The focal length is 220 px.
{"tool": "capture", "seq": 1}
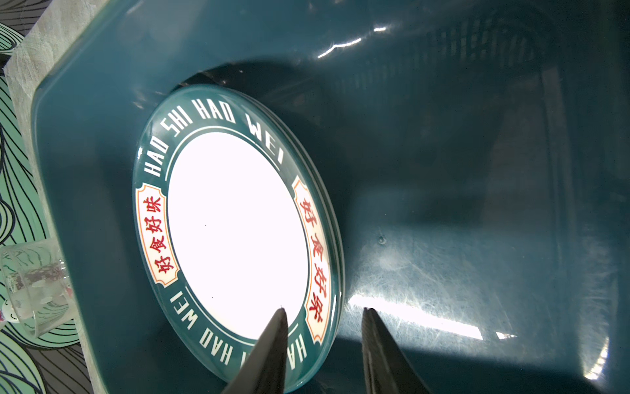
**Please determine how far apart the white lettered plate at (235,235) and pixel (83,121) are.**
~0.140m

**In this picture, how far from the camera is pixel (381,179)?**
Close to 0.124m.

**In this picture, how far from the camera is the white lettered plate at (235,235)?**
I'd say 0.161m.

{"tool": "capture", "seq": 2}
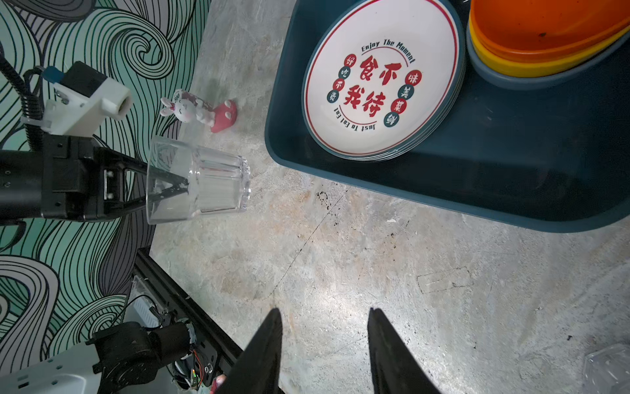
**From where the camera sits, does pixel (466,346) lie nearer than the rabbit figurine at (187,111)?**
Yes.

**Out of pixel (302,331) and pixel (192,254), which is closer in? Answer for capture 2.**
pixel (302,331)

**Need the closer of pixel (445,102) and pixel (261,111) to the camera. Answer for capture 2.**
Looks like pixel (445,102).

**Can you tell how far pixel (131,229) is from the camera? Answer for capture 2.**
Estimated at 0.596m.

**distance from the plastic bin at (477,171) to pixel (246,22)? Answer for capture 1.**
0.133m

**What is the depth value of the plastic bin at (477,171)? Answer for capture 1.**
About 0.104m from the camera.

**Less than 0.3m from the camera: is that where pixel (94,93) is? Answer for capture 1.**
Yes.

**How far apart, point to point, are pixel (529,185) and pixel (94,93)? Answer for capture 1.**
Around 0.258m, point to point.

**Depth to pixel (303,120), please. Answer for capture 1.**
Somewhere near 0.138m.

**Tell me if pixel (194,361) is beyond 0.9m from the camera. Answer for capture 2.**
No.

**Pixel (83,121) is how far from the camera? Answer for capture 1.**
Maybe 0.165m.

